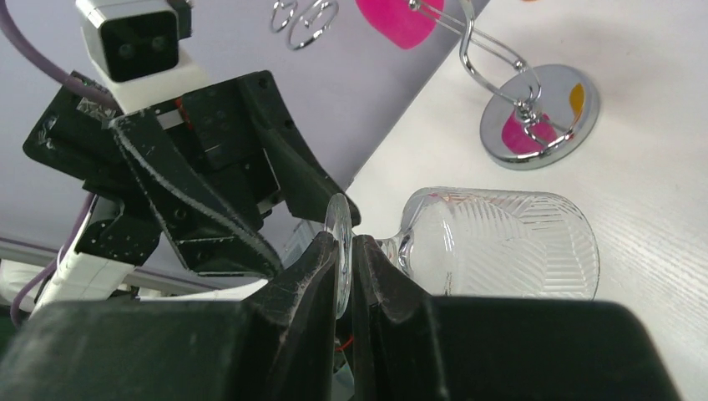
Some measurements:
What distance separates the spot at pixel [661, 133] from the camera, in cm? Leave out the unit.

36.2

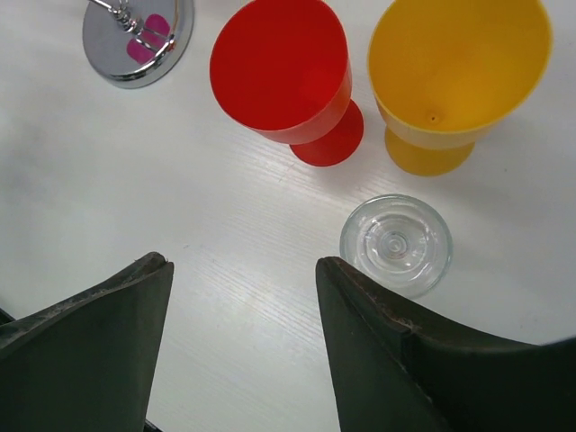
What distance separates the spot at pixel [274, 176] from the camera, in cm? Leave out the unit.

39.4

